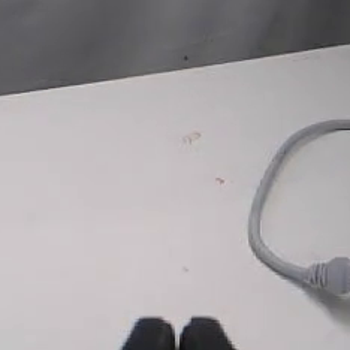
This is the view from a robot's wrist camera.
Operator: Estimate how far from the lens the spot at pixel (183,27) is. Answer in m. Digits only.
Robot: 0.981
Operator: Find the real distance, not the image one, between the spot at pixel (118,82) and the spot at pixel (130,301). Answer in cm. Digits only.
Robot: 30.4
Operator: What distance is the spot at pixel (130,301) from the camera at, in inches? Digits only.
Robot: 17.1
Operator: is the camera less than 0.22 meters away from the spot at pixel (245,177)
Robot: no
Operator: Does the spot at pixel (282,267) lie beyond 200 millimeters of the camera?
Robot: yes
